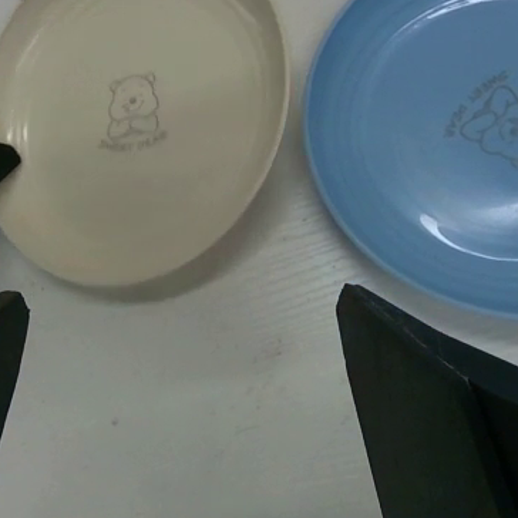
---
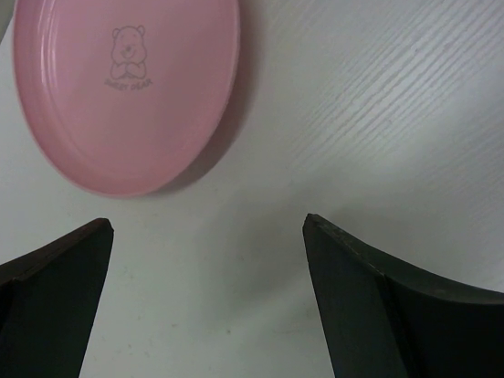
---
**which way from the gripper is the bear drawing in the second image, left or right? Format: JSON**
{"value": "left"}

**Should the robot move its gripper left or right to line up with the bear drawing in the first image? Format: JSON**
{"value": "right"}

